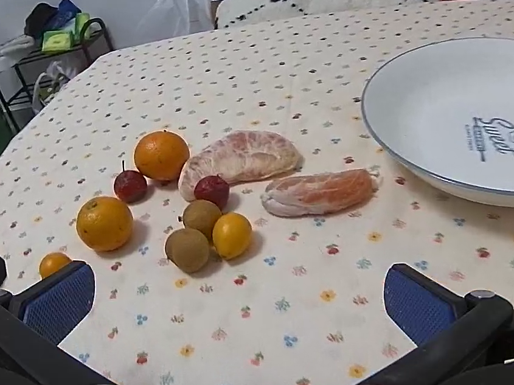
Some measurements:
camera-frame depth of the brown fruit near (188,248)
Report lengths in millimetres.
roughly 263mm
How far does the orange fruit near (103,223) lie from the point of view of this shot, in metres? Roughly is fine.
roughly 0.29m
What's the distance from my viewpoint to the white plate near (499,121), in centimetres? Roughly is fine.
roughly 30cm
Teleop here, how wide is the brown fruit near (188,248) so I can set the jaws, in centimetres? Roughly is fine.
roughly 3cm
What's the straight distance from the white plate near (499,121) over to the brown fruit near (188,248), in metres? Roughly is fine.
roughly 0.24m
